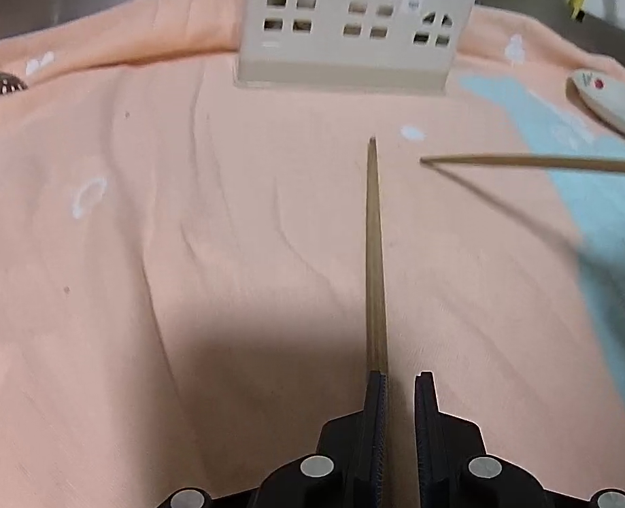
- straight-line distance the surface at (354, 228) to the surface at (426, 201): 53 millimeters
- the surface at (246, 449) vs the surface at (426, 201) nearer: the surface at (246, 449)
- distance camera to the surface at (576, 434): 132 millimeters
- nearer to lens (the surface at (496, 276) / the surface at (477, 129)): the surface at (496, 276)
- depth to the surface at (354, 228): 206 millimeters
